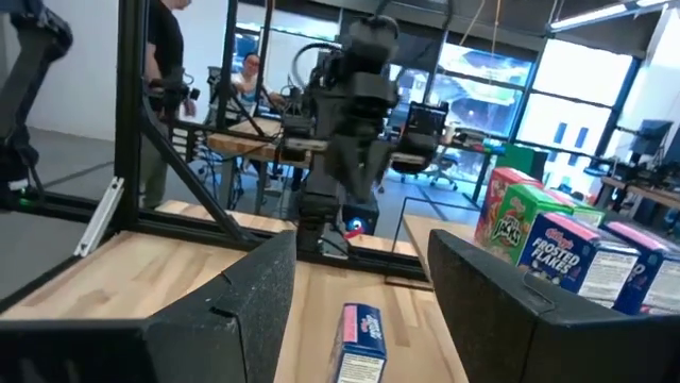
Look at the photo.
Which horizontal direction must the blue box at (650, 293) itself travel to be centred in the picture? left
The green cereal box at (527, 201) must be brought in line with the gripper. Does it move left or right in the image? left
is the blue box at (650, 293) down or up from the green cereal box at (527, 201) in the frame down
Is 0.09 m forward too short, in the sense that the gripper's fingertips would stop short of the blue box at (650, 293)? yes
